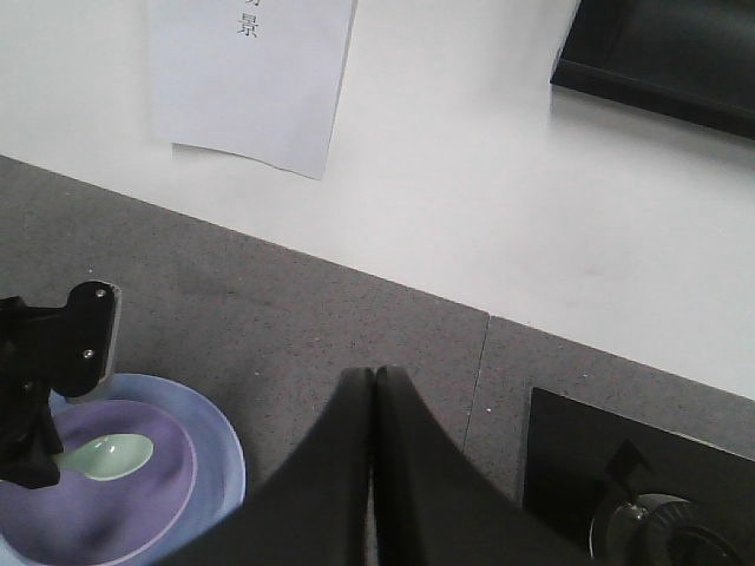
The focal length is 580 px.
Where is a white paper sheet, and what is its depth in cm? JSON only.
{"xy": [248, 71], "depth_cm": 64.1}
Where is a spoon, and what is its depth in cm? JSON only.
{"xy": [111, 456], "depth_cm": 47.3}
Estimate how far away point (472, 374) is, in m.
0.653
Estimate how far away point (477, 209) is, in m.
0.667
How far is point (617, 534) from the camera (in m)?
0.510
